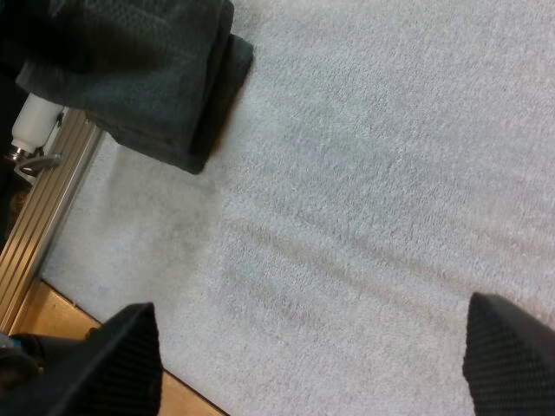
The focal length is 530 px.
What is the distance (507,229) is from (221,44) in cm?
32.7

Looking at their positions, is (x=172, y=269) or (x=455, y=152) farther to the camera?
(x=172, y=269)

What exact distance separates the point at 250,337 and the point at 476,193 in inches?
8.66

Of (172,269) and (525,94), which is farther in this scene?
(172,269)

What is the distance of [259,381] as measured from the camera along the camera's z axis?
0.439 metres

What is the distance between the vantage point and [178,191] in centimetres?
56.2

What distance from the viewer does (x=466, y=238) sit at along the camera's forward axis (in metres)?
0.381

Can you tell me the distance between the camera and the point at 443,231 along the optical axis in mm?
392

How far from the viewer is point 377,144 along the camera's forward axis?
1.465ft

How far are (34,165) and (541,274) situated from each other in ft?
1.959

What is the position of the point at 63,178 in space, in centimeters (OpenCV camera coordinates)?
(-27.1, -4.7, 65.5)

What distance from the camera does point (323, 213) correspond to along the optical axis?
17.90 inches

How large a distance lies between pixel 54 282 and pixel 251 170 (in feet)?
0.948

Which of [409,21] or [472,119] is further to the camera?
[409,21]

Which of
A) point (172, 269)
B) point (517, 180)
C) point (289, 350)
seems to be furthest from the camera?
point (172, 269)

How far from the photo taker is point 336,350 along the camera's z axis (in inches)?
16.15

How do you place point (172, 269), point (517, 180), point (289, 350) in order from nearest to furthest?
point (517, 180), point (289, 350), point (172, 269)

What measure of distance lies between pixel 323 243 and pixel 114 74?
0.238 meters

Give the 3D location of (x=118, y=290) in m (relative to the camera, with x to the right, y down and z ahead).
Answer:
(-0.176, 0.079, 0.563)

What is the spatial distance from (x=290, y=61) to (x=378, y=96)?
0.116 m

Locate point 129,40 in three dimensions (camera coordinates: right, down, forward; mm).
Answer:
(-133, -152, 459)

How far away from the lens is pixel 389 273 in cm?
40.5

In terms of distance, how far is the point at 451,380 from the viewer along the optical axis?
358 millimetres
